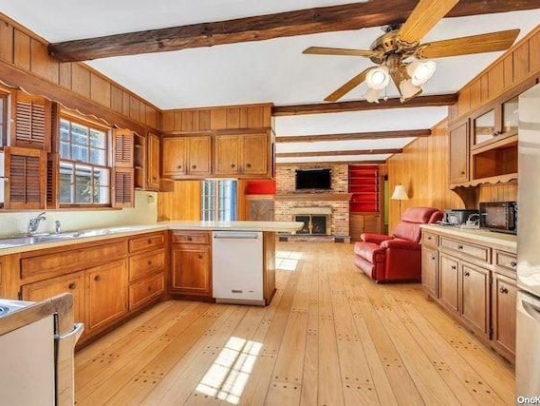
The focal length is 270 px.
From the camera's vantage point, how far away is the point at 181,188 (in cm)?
533

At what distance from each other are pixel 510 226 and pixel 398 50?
166cm

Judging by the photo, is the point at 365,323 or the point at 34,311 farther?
the point at 365,323

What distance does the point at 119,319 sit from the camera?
255 cm

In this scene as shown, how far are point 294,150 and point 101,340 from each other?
5308 mm

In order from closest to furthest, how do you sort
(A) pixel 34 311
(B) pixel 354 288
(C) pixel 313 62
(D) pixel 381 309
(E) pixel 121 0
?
1. (A) pixel 34 311
2. (E) pixel 121 0
3. (C) pixel 313 62
4. (D) pixel 381 309
5. (B) pixel 354 288

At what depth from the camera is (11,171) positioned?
2077 mm

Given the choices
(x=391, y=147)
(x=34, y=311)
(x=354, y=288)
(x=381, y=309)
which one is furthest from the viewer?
(x=391, y=147)

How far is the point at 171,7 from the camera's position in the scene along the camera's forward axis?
5.95ft

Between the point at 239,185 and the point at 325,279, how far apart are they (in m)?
4.28

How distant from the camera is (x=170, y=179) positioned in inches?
155

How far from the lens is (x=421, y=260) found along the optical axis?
3489 millimetres

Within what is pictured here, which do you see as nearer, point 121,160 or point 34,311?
point 34,311

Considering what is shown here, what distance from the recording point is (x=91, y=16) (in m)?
1.92

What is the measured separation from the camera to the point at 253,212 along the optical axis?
27.4ft

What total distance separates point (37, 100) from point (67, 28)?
2.07ft

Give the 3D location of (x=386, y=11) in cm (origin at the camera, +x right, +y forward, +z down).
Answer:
(74, 170, -121)

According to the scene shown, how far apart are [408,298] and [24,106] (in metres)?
4.27

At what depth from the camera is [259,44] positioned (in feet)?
7.19

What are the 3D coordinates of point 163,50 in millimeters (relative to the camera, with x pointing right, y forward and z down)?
(-815, 2098, -1167)

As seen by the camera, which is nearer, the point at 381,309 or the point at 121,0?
the point at 121,0

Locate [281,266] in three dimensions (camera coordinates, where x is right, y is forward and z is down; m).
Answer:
(0.21, 4.94, 1.16)

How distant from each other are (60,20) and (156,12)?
0.72 m
